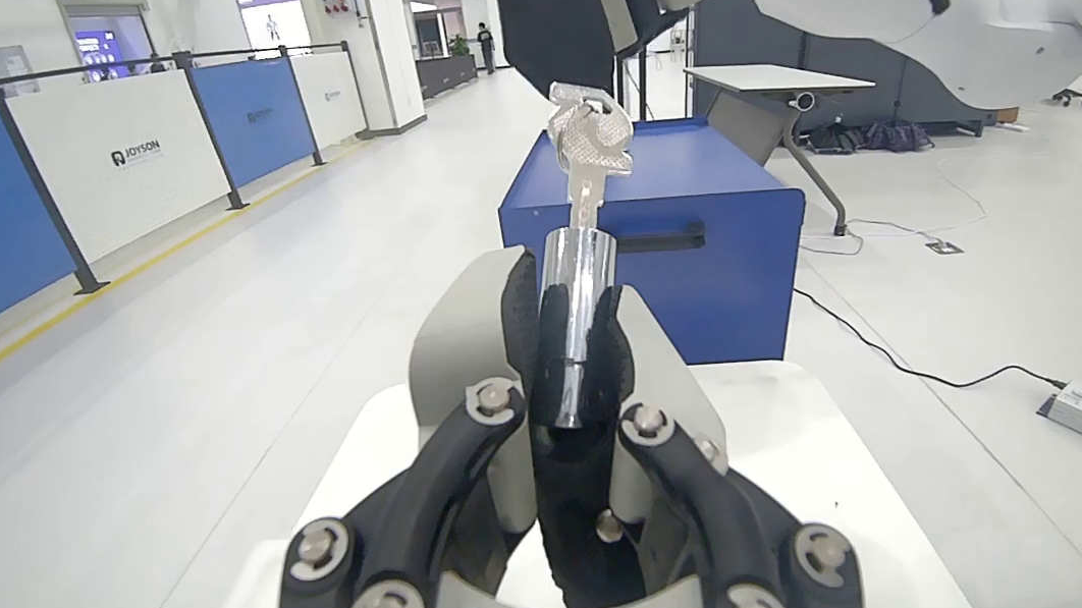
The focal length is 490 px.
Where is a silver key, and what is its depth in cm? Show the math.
Location: (589, 130)
Opposite edges: (557, 155), (631, 159)
Size in the image = √((631 - 557)² + (159 - 155)²) = 74 px
Actual size ≈ 2.2 cm
Depth = focal length · actual size / size in the image = 490 · 2.2 / 74 = 14.6 cm
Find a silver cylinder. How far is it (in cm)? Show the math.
Location: (581, 257)
Opposite edges: (564, 427), (582, 228)
Size in the image = √((582 - 564)² + (427 - 228)²) = 200 px
Actual size ≈ 4.8 cm
Depth = focal length · actual size / size in the image = 490 · 4.8 / 200 = 11.8 cm
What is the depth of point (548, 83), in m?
0.193
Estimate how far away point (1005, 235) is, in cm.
237.7
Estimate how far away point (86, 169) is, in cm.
265.6
